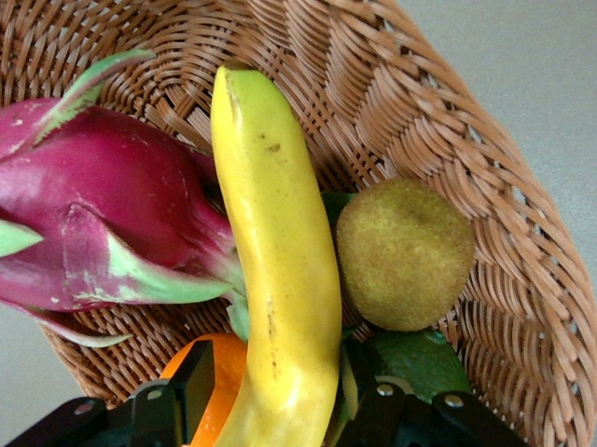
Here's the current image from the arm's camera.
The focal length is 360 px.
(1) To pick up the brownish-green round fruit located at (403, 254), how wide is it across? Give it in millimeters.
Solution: 51mm
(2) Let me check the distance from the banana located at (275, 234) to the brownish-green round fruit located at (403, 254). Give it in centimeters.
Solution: 4.6cm
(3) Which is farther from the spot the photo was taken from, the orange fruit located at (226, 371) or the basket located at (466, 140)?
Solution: the orange fruit
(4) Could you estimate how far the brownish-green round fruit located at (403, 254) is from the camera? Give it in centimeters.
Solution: 12.9cm
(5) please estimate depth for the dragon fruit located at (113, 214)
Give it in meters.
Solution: 0.137m
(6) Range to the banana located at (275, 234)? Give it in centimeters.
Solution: 12.9cm
